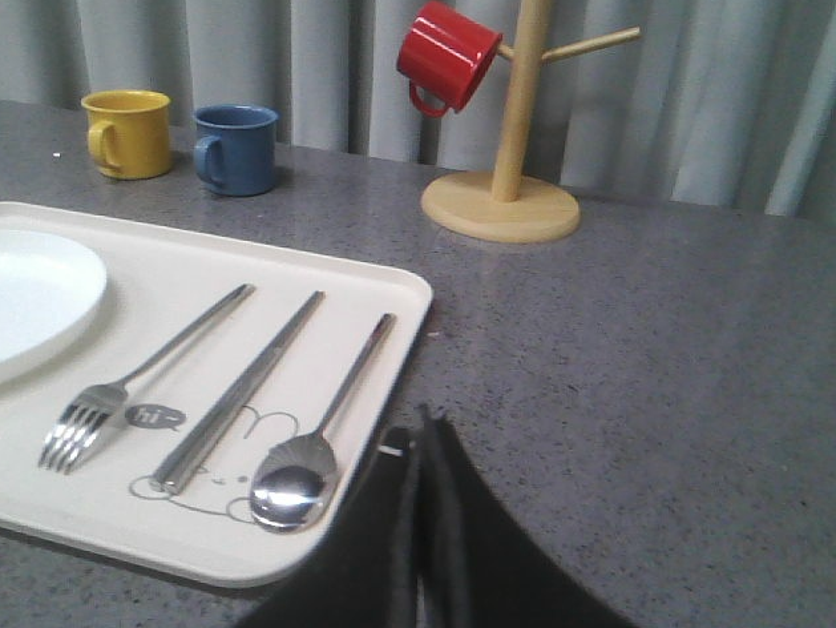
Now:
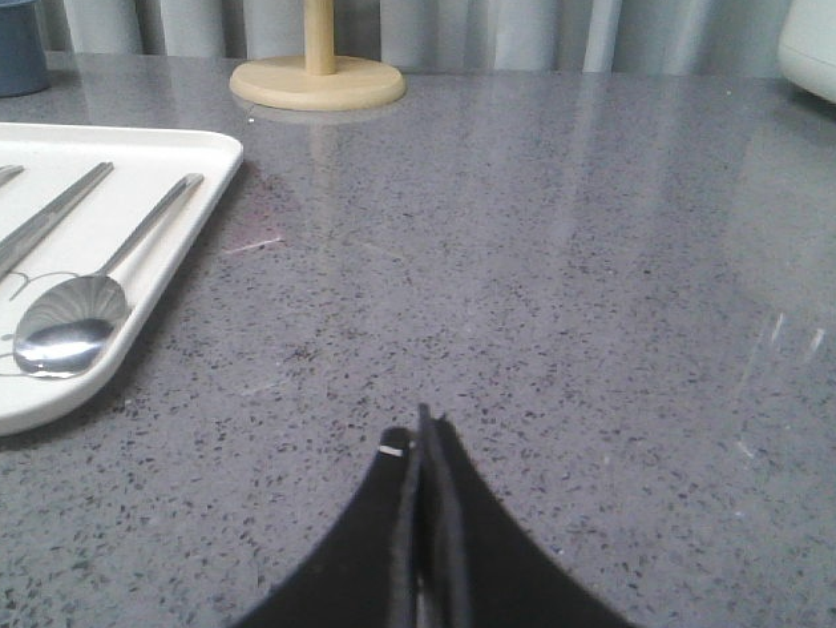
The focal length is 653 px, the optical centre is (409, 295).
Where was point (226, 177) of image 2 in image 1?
[415, 323]
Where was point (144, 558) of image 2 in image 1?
out of view
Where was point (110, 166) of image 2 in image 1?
[323, 295]
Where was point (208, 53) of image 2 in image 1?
[403, 156]
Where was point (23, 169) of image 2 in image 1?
[255, 289]
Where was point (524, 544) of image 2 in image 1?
on the gripper
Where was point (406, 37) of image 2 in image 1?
[587, 162]
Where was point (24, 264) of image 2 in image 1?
[255, 398]
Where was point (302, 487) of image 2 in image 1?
out of view
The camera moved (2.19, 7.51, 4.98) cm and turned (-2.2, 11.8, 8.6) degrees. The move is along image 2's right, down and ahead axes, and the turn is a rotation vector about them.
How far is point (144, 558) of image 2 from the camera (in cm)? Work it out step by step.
Same point in image 1: out of view, so can't triangulate
Estimated depth ~ 17.0 cm
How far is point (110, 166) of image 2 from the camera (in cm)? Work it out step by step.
Same point in image 1: (323, 295)
Lens distortion: small
With the camera's turn undone = (323, 295) rotated by (2.2, -11.8, -8.6) degrees = (180, 293)
Shift in y = 293 - 166 = 127 px
Pixels from centre = 293 - 295 = -2 px
Depth = (focal length * move down - pixels from centre * move ahead) / shift = (653 * 7.51 - (-2) * 4.98) / 127 = (4904.03 - (-9.96)) / 127 = 4913.99 / 127 = 38.7 cm
